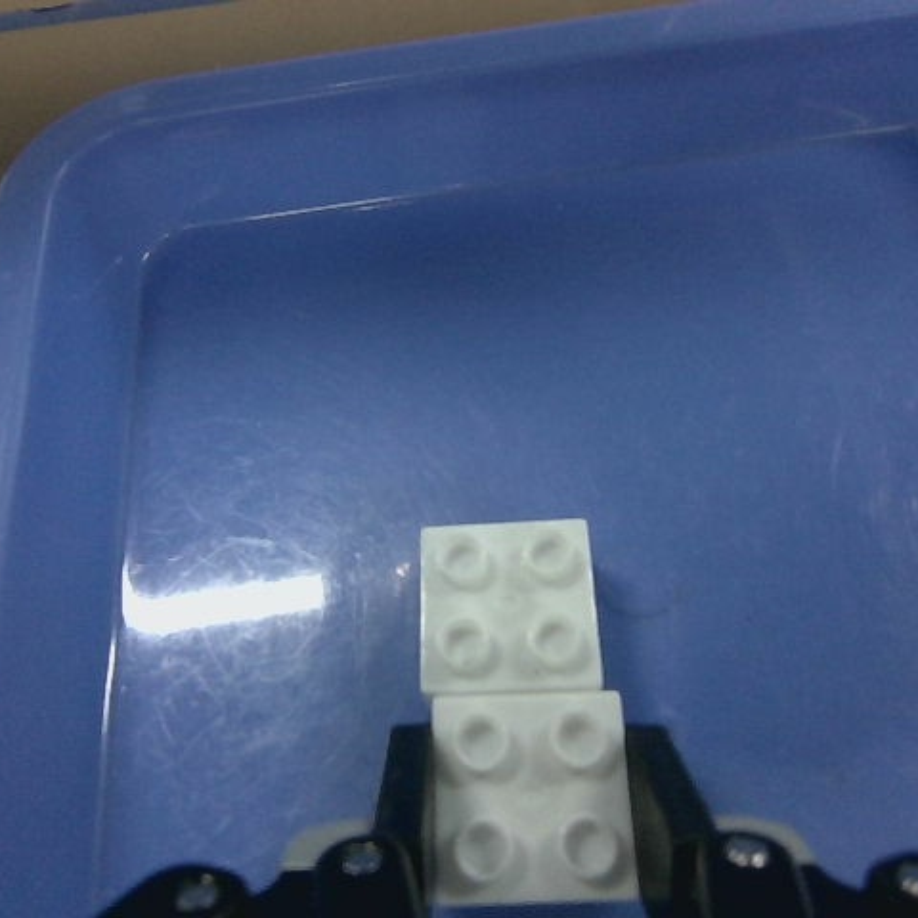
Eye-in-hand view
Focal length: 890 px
What forward advance puts the fingertips level with the block near x=507, y=588, in centimetres?
=> ~0.7 centimeters
Estimate the sideways and vertical offset of the block near x=507, y=588 from the gripper's line of sight. Give it in centimetres.
=> left by 0.4 centimeters / up by 3.3 centimeters
